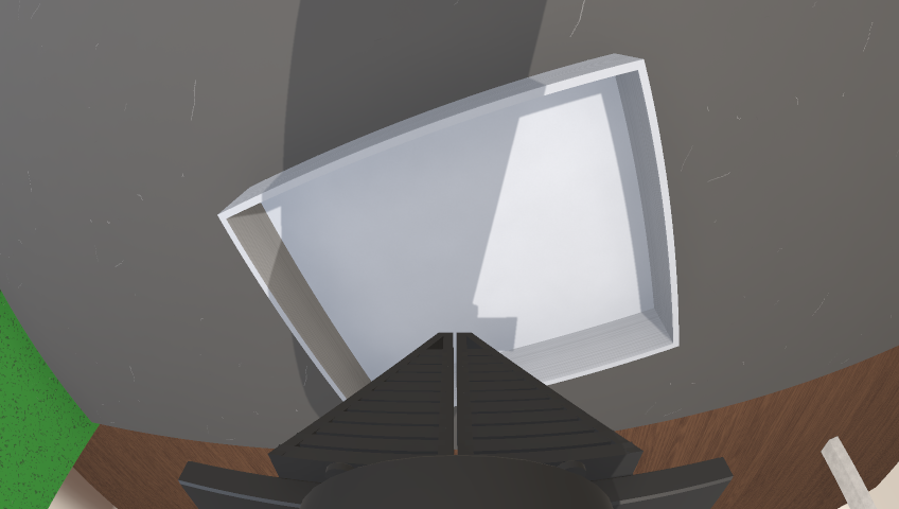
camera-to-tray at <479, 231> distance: 212 millimetres
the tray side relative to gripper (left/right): right
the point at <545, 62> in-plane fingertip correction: 41 millimetres to the right / 79 millimetres up
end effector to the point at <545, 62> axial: 99 millimetres
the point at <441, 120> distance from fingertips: 87 millimetres
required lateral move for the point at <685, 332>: right
